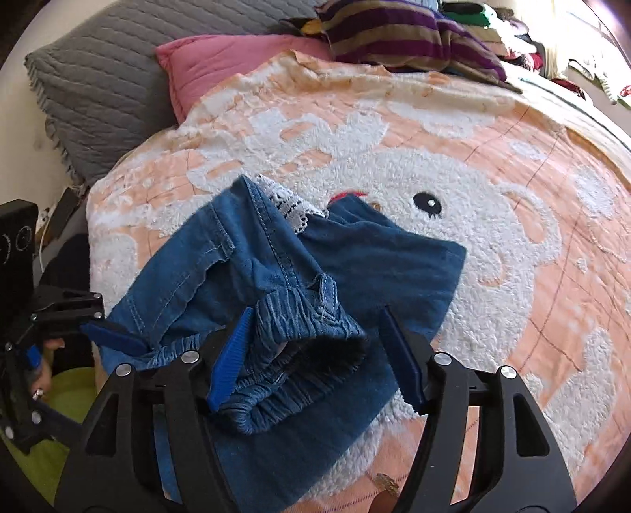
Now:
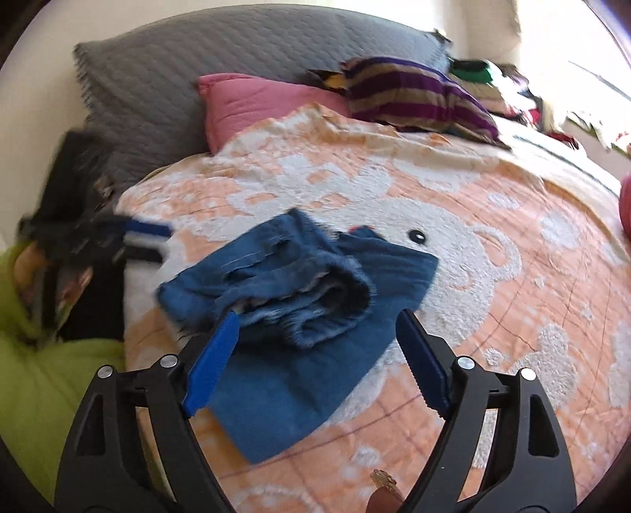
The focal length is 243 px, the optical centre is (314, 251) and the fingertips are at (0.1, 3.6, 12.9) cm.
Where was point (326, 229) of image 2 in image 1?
[292, 209]
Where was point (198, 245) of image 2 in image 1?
[150, 243]
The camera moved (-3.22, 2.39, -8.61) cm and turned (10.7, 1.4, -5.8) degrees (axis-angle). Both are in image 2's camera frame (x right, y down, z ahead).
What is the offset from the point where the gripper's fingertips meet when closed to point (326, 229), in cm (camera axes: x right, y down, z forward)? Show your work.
In image 1: (292, 209)
Lens distortion: small
Corrected for the turn = (292, 209) rotated by (-10.7, -1.4, 5.8) degrees = (288, 252)
Shift in x = 288 - 326 = -38 px
Pixels from centre = 288 - 314 = -26 px
Depth = (focal length · move right - pixels from centre · move ahead) / shift = (243 · (-3.22) - (-26) · (-8.61)) / (-38) = (-782.46 - 223.86) / (-38) = -1006.32 / (-38) = 26.5 cm
Right of the camera = (x - centre x) · depth / focal length = (326 - 314) · 26.5 / 243 = 1.3 cm
Down from the camera = (y - centre y) · depth / focal length = (229 - 251) · 26.5 / 243 = -2.4 cm
From the fingertips = (right, down, depth) - fingertips = (1.3, -2.4, 26.5) - (0.1, 3.6, 12.9) = (1.2, -6.0, 13.6) cm
Between the fingers? no
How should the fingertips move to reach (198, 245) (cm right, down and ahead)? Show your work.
In image 1: (150, 243)
Lens distortion: too large to triangulate
Depth by eye ≈ 32.0 cm
Right of the camera ≈ -16.6 cm
Down from the camera ≈ -0.9 cm
From the fingertips = (right, down, depth) - fingertips = (-16.6, -0.9, 32.0) - (0.1, 3.6, 12.9) = (-16.7, -4.5, 19.1) cm
Between the fingers? no
